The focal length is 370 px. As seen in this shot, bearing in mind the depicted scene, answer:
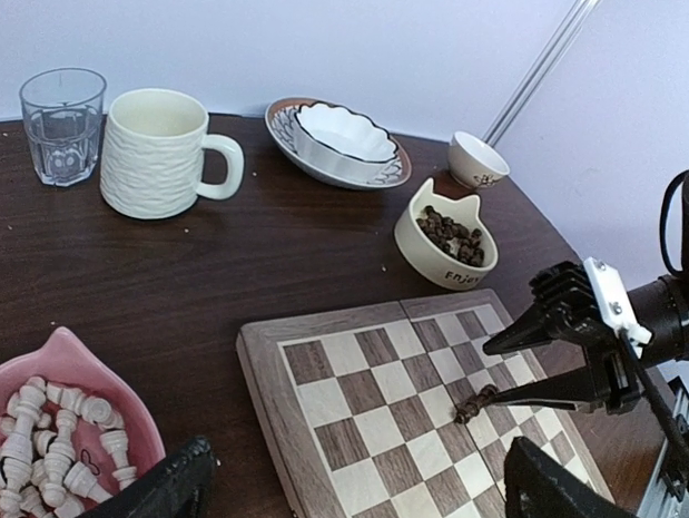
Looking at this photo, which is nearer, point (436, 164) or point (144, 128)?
point (144, 128)

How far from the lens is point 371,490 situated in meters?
0.20

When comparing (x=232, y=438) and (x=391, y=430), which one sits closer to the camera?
(x=232, y=438)

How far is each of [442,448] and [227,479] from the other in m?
0.15

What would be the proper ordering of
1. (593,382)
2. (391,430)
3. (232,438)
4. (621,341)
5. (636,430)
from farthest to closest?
(636,430) > (391,430) > (232,438) > (593,382) > (621,341)

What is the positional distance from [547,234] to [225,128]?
1.949 ft

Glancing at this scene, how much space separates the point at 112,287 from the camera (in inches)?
9.86

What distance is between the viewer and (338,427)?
8.98 inches

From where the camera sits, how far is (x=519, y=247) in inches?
22.05

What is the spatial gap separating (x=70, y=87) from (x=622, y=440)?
2.446ft

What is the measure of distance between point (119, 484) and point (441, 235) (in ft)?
1.31

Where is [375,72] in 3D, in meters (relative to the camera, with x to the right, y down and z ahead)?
(0.050, -0.308, 0.568)

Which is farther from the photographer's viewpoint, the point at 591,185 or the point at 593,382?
the point at 591,185

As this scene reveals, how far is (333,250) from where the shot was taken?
379 millimetres

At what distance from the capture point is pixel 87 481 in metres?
0.14

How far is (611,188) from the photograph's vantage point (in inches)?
24.99

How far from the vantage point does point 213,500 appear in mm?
185

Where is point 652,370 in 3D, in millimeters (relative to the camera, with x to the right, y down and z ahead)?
(572, 204, 511)

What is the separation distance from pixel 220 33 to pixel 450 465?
1.721 ft

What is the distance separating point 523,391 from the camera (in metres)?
0.22

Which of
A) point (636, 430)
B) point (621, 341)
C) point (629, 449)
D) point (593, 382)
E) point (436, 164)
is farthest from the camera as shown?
point (436, 164)

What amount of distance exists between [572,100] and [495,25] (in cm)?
25.6

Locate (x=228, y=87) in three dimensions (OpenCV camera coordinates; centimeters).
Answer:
(-16.3, -24.0, 47.2)
